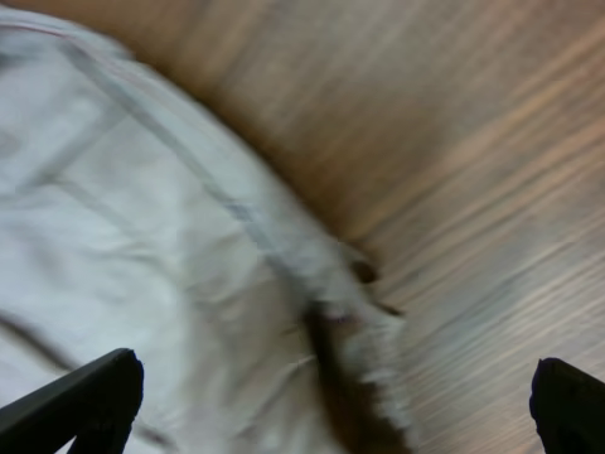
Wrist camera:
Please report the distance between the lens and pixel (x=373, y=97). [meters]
0.182 meters
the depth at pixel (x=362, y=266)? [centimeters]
20.6 centimeters
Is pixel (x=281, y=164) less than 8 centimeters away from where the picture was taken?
no
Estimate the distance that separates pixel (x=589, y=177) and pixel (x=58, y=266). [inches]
10.4 inches
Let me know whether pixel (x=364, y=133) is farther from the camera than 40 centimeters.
no
